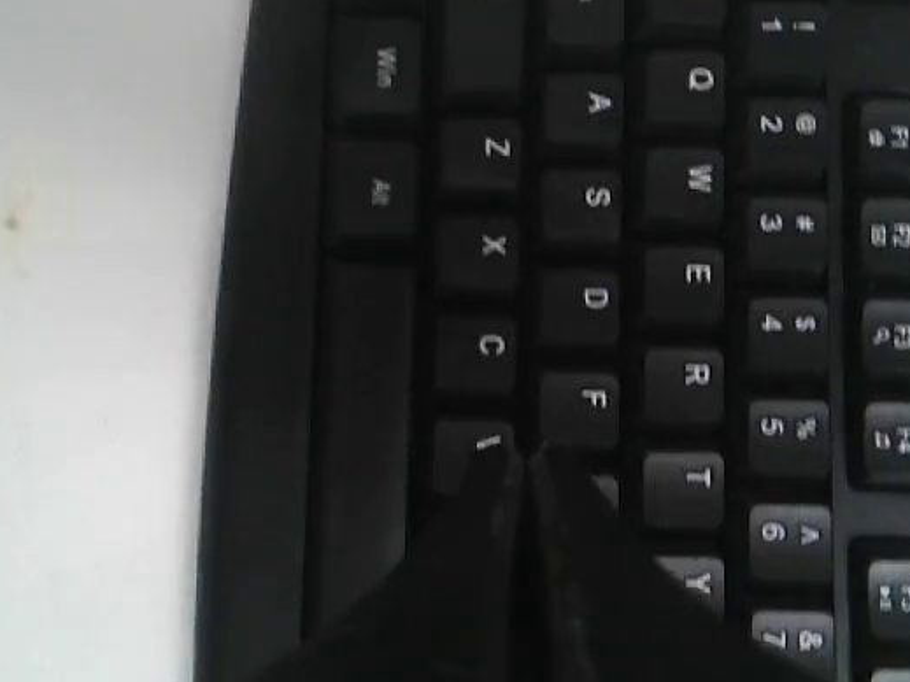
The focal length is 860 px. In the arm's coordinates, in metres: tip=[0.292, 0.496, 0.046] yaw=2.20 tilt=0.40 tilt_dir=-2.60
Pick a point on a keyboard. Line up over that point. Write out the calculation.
Keyboard: at (623, 195)
Where the gripper would land: (511, 508)
Offset right in the image ≈ 0.020 m
Offset up in the image ≈ 0.058 m
Image right, in the arm's axes = (cos(yaw), sin(yaw)) = (cos(2.20), sin(2.20)) = (-0.589, 0.808)
Image up, in the arm's axes = (-sin(yaw), cos(yaw)) = (-0.808, -0.589)
Move = offset right · image right + offset up · image up = 0.020 · (-0.589, 0.808) + 0.058 · (-0.808, -0.589) = (-0.059, -0.018) m
Goal = tip + move = (0.292, 0.496) + (-0.059, -0.018) = (0.233, 0.478) m
Distance to move = √((-0.059)² + (-0.018)²) = 0.062 m
Lined up already (within 0.02 m)? 0.062 ≥ 0.02, so no
